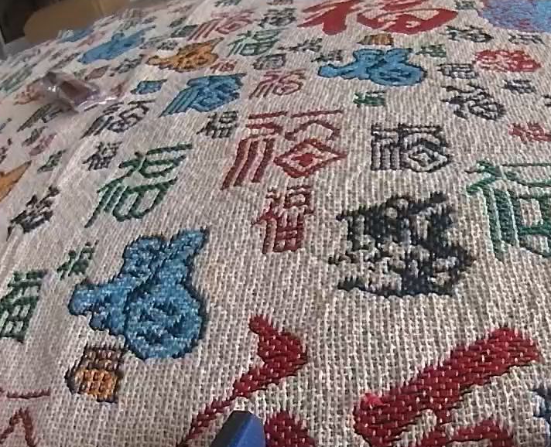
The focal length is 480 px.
(1) Need depth of the surface at 467,215 from the camera. In m, please. No need to be exact. Reply in plain English.
Solution: The photo places the surface at 467,215 at a depth of 0.16 meters.
(2) What's the z-distance of the surface at 297,441 from the camera in m? No need to be exact. Reply in plain English.
Solution: The surface at 297,441 sits 0.12 meters from the camera.
(3) Check which of the surface at 87,372 and the surface at 197,100 is farther from the camera. Reply in plain English.
Solution: Looking at the surface at 87,372 and the surface at 197,100, the one further back is the surface at 197,100.
(4) Estimate how far from the lens the surface at 106,82 is. In m, please. No need to be exact. Reply in plain English.
Solution: The z-distance from the camera to the surface at 106,82 is 0.34 meters.
(5) Estimate depth: the surface at 45,319. In m, please. No need to be exact. Reply in plain English.
Solution: Relative to the camera, the surface at 45,319 sits at a depth of 0.17 meters.
(6) Quick one: depth of the surface at 447,415 in m? No need to be exact. Reply in plain English.
Solution: The z-distance from the camera to the surface at 447,415 is 0.11 meters.
